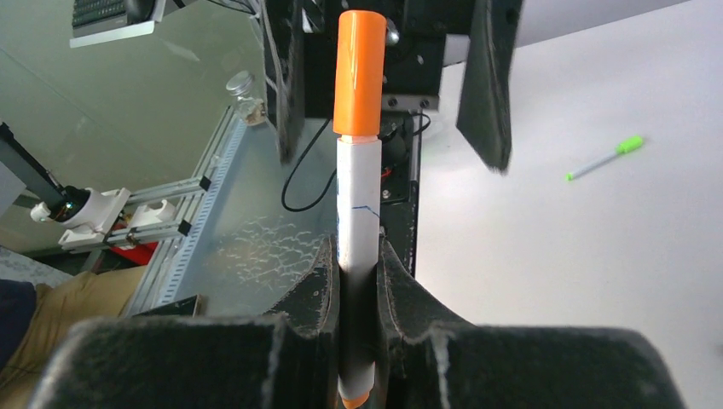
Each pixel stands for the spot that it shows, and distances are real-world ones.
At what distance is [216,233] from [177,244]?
10.0cm

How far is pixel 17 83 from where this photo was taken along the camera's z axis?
133.8 cm

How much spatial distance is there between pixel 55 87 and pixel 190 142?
494 mm

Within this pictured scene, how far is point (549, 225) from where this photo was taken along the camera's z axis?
48.2 cm

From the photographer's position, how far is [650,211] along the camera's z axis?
44.0 centimetres

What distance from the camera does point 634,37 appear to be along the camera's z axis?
607mm

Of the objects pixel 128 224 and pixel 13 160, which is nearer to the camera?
pixel 13 160

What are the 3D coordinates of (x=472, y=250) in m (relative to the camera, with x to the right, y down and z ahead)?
(0.148, 0.064, 0.504)

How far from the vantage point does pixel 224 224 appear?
0.75m

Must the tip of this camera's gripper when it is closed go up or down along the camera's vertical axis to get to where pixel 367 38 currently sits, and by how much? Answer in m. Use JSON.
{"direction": "up", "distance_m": 0.057}

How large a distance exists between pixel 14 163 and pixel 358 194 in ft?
3.13

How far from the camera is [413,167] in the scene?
2.079 ft

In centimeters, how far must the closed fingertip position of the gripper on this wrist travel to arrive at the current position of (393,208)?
45.3

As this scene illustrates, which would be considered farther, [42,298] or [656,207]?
[42,298]

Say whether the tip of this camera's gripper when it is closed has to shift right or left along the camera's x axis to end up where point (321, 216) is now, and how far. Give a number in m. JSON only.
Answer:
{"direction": "left", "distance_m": 0.076}

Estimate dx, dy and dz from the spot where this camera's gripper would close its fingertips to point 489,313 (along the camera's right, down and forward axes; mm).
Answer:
(155, 117, 298)

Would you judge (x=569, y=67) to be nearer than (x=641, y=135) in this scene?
No

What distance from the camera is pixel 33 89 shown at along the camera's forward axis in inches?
53.57

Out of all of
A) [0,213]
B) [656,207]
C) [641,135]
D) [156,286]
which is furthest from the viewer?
[0,213]

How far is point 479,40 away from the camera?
184mm

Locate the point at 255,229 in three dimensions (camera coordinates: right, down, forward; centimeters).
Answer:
(-20.9, 4.8, 70.4)

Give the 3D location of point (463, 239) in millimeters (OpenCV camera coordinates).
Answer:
(140, 49, 520)

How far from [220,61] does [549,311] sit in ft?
4.65

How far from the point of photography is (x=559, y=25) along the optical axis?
28.46 inches

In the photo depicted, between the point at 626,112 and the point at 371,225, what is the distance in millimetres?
592

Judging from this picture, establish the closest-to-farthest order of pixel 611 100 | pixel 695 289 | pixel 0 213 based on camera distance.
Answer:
pixel 695 289, pixel 611 100, pixel 0 213

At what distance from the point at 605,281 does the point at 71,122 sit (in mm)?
1868
